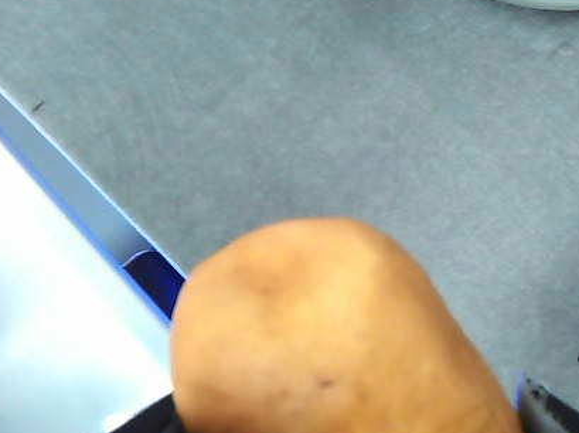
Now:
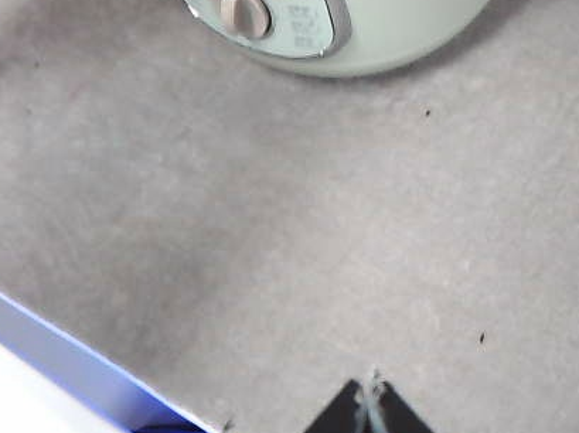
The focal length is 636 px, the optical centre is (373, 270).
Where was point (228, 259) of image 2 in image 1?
[327, 190]
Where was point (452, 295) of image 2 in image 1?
[561, 299]
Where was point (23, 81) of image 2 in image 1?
out of view
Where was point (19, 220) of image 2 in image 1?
[100, 76]
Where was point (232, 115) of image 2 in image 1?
[367, 11]
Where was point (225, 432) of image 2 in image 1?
hidden
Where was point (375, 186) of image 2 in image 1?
[511, 148]
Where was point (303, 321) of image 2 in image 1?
hidden
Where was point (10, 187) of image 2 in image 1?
[95, 31]
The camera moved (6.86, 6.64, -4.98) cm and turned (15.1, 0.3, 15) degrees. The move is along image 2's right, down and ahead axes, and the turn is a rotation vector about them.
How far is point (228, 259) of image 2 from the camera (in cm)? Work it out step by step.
Same point in image 1: (327, 190)
Lens distortion: small
Without the rotation = (327, 190) rotated by (-15.1, -0.3, -15) degrees = (326, 372)
Parallax in y = 372 - 259 = 113 px
Pixels from centre = 372 - 270 = 102 px
Depth = (focal length * move down - pixels from centre * move ahead) / parallax = (636 * 6.64 - 102 * (-4.98)) / 113 = (4223.04 - (-507.96)) / 113 = 4731 / 113 = 41.9 cm
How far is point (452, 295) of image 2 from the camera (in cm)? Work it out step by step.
Same point in image 1: (561, 299)
Lens distortion: small
Without the rotation = (561, 299) rotated by (-15.1, -0.3, -15) degrees = (588, 418)
Parallax in x = 588 - 452 = 136 px
Pixels from centre = 588 - 373 = 215 px
Depth = (focal length * move right - pixels from centre * move ahead) / parallax = (636 * 6.86 - 215 * (-4.98)) / 136 = (4362.96 - (-1070.7)) / 136 = 5433.66 / 136 = 40.0 cm
